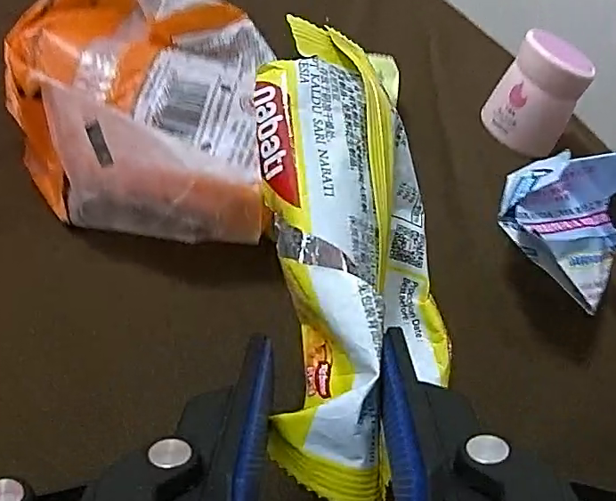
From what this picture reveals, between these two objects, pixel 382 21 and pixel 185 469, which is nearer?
pixel 185 469

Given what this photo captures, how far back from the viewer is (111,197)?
0.176 m

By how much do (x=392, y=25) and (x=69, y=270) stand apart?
12.48 inches

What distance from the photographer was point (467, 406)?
91 millimetres

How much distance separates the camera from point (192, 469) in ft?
0.249

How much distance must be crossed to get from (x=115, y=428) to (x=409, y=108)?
0.801 feet

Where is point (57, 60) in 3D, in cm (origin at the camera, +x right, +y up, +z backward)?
(-10.6, 7.8, -20.2)

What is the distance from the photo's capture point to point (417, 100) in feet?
1.062

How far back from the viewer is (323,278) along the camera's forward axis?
0.113m

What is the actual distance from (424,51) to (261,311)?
0.884 ft

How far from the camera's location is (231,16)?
0.257 m

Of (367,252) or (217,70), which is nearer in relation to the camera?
(367,252)

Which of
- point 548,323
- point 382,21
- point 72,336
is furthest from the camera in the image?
point 382,21

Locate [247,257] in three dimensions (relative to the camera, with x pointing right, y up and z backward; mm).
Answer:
(-23, -3, -207)

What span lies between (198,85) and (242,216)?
0.065 m

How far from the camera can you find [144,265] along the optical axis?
0.190m

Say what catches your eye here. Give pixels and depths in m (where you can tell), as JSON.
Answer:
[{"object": "orange snack bag", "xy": [132, 115]}, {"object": "yellow Nabati wrapper", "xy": [350, 222], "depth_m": 0.117}]

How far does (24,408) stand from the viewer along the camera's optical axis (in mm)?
143
